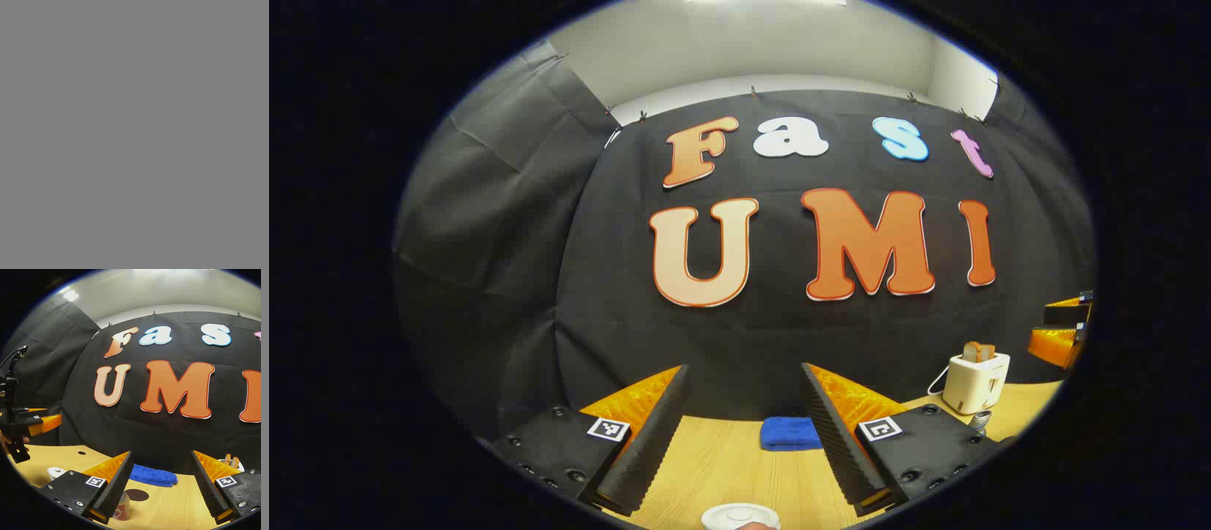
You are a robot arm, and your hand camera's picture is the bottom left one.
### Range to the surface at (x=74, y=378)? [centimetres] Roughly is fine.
around 96 centimetres

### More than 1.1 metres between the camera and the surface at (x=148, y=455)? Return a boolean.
false

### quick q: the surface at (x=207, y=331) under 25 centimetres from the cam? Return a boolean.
false

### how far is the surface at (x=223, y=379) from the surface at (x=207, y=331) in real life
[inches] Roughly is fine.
around 15 inches

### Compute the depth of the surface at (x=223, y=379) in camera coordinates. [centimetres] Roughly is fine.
around 38 centimetres

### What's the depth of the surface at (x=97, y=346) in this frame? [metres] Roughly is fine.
around 0.95 metres

